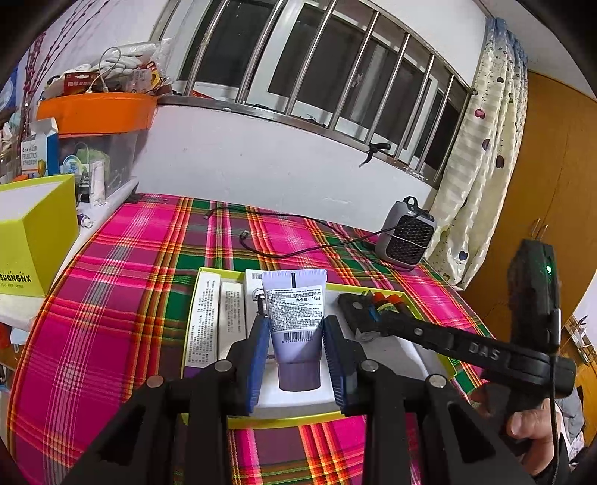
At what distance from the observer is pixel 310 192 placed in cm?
67.9

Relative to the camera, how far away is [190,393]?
66 millimetres

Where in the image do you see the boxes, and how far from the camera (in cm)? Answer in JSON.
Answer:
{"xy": [220, 317], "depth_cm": 17.9}

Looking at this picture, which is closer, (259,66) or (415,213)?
(415,213)

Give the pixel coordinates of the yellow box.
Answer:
[34,239]

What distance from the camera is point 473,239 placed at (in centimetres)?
74.8

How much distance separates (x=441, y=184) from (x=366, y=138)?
406 mm

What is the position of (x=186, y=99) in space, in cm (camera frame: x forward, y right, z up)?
(42.2, -27.8, 41.3)

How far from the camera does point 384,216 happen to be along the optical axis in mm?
819

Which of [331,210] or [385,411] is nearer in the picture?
[385,411]

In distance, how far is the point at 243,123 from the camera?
0.511 metres

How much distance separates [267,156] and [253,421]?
0.607 meters

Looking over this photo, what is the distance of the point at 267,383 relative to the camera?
0.174 m

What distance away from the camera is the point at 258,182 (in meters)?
0.613

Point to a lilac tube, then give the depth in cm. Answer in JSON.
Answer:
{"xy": [295, 317], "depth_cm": 11.9}

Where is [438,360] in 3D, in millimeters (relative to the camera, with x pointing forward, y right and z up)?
(226, 179, -123)

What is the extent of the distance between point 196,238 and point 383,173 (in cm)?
66.0

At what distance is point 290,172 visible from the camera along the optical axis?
627mm

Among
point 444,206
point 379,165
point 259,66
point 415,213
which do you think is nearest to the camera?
point 415,213

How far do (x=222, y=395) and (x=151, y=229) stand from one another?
32.6 cm
